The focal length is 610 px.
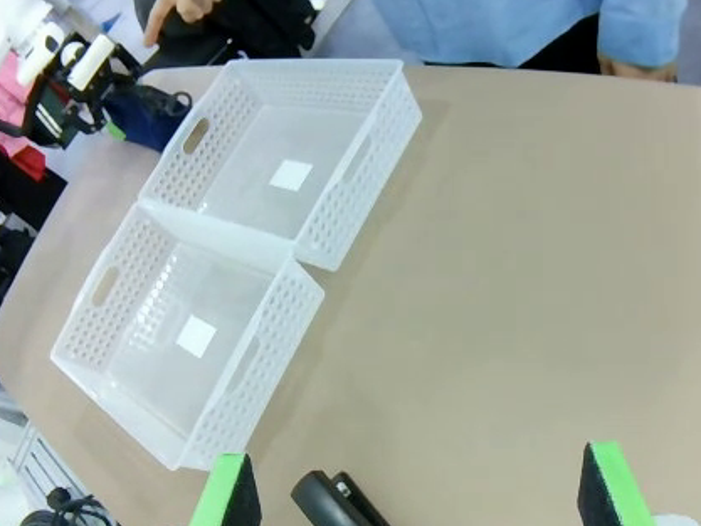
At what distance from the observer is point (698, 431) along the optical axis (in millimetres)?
346

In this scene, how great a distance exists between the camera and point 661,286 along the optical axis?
16.02 inches

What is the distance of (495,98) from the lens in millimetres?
581

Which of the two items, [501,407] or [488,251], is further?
[488,251]

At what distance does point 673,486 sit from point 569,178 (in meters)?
0.268

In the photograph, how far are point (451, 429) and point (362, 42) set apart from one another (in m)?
2.212

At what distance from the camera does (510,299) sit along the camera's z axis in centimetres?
46.9

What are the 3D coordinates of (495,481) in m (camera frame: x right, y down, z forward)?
(0.101, 0.155, 0.406)

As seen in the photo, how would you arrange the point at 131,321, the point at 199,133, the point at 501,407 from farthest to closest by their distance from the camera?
the point at 199,133 > the point at 131,321 > the point at 501,407

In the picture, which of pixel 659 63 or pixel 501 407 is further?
pixel 659 63

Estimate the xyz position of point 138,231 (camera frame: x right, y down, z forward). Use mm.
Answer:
(-254, -39, 703)

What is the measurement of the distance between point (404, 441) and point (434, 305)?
0.383 feet

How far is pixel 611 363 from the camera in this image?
0.402 metres

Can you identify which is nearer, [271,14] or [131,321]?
[131,321]

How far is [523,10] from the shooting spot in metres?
0.591

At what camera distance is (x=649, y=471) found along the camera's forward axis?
0.352m

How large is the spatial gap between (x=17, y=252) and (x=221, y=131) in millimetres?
2824

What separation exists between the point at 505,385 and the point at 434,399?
0.189 ft

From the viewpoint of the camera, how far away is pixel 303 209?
646 mm

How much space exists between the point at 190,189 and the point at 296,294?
0.923 ft

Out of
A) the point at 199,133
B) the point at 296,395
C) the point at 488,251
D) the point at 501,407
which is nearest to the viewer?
the point at 501,407

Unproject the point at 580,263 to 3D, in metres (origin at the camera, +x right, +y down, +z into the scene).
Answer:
(0.179, -0.001, 0.452)

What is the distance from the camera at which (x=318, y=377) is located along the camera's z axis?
53.3 cm
